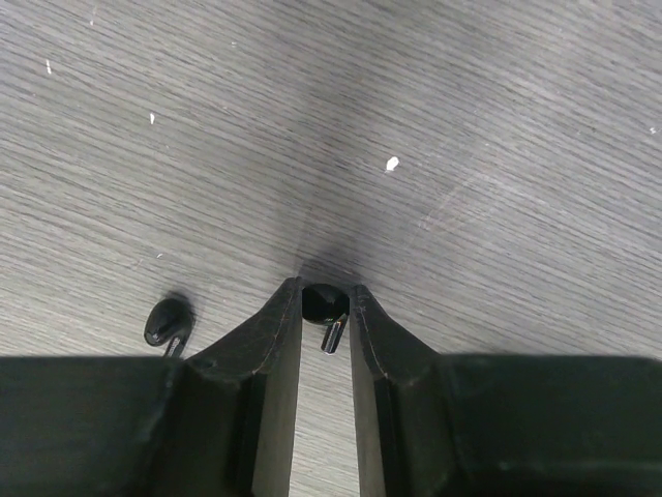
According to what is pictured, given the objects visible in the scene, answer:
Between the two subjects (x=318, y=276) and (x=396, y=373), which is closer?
(x=396, y=373)

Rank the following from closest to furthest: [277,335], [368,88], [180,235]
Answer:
[277,335] → [368,88] → [180,235]

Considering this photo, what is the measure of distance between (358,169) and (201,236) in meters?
0.062

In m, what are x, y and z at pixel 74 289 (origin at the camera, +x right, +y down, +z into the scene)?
(-0.102, 0.016, 0.159)

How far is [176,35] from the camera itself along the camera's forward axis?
4.79 inches

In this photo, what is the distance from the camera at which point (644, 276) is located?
0.477ft

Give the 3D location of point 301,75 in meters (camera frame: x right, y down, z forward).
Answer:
(-0.010, -0.053, 0.125)

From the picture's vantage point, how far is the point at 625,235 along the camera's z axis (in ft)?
0.458

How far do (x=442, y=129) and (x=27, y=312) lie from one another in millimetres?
176

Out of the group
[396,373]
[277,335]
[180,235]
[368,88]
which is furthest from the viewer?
[180,235]

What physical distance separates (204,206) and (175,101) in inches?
1.39

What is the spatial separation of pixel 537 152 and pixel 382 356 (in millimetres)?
91

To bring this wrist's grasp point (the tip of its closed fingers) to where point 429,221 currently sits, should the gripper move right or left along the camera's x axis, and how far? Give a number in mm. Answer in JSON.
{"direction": "right", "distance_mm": 37}

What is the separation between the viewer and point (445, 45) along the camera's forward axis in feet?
0.392

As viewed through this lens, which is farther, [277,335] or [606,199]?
[606,199]

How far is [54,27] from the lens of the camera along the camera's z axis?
0.122 metres

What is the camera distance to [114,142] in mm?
135

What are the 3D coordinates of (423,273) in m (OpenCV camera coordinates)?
(0.033, 0.010, 0.149)

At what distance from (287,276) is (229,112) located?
6.1 cm

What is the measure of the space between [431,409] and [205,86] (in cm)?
11.8

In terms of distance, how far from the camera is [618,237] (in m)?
0.140

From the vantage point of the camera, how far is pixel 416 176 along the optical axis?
0.135 meters

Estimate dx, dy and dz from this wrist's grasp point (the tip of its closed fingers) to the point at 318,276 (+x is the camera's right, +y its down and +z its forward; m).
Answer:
(-0.003, -0.007, 0.002)

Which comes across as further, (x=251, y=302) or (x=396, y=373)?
(x=251, y=302)

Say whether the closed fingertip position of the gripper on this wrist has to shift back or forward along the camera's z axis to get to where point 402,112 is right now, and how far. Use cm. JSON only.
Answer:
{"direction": "back", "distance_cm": 2.2}

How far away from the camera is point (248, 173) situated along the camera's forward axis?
137mm

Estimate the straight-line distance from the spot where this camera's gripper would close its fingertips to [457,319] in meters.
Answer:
0.052
